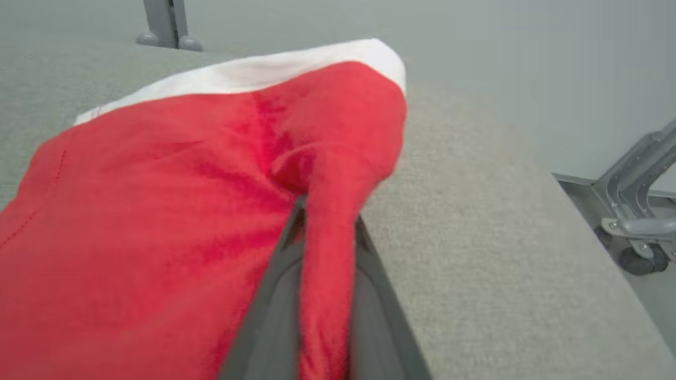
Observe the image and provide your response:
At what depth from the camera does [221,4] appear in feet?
1.602

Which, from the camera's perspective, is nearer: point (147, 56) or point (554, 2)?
point (147, 56)

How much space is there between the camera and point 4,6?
464mm

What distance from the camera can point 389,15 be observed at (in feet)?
1.674

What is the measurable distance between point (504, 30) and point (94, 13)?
67.4 centimetres

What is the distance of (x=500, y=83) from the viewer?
603mm

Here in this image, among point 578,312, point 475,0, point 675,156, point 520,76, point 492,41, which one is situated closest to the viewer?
point 578,312

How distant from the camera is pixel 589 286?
0.186 m

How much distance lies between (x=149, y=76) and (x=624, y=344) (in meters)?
0.343

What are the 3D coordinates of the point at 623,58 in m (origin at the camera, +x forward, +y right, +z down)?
(0.567, 0.515, -0.237)

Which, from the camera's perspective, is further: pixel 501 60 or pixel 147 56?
pixel 501 60

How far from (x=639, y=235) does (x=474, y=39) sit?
565 mm

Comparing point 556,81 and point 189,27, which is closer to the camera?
point 189,27

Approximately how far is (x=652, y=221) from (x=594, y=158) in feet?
0.579

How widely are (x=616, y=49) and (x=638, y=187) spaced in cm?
36.9

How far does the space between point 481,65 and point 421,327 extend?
0.565 meters

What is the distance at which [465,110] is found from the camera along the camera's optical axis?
0.296 metres

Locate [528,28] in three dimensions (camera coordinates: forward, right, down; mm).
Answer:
(531, 319, -271)

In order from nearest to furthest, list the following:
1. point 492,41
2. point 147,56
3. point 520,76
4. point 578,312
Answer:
point 578,312, point 147,56, point 492,41, point 520,76

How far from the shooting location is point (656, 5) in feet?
1.634

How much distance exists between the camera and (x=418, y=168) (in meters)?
0.219

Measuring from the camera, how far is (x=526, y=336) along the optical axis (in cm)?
15.4

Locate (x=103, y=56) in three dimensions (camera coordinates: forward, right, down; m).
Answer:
(0.242, -0.188, -0.106)
